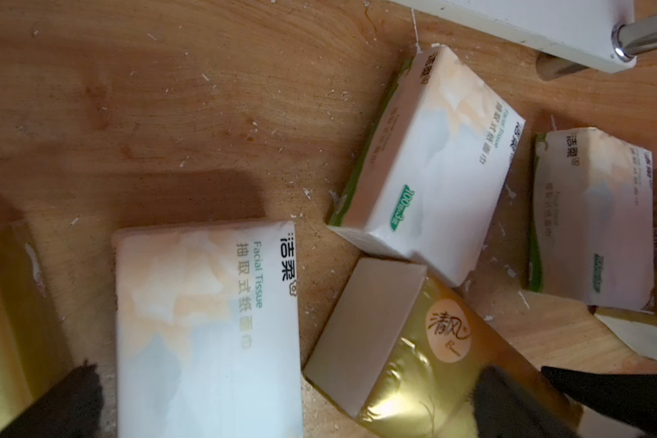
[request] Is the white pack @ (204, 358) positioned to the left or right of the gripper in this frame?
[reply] left
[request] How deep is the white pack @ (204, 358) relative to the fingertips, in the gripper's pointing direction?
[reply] 5.6 cm
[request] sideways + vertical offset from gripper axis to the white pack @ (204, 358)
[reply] left by 3.5 cm and down by 6.2 cm
